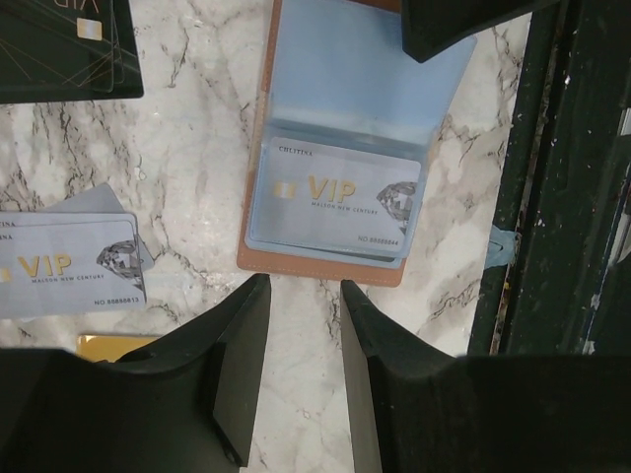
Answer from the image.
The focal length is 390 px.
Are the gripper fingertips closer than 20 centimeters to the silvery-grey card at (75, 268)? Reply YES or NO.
YES
